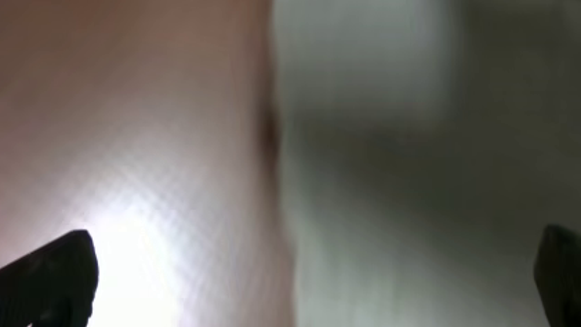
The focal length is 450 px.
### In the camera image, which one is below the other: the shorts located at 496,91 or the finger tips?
The finger tips appear below the shorts located at 496,91 in the camera image.

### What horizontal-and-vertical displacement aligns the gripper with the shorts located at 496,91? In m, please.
Jog 0.073 m to the right and 0.001 m up.

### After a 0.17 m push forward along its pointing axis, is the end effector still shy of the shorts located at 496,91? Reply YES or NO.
NO

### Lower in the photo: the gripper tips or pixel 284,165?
The gripper tips are lower in the photo.

